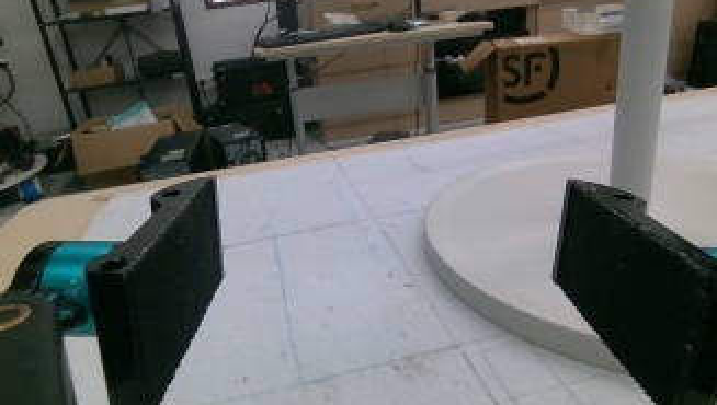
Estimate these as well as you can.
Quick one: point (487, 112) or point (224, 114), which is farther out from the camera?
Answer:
point (224, 114)
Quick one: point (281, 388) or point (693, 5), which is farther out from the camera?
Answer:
point (693, 5)
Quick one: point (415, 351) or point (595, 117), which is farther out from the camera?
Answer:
point (595, 117)
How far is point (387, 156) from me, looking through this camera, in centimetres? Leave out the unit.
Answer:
42.0
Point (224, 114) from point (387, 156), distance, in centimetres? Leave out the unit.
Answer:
248.9
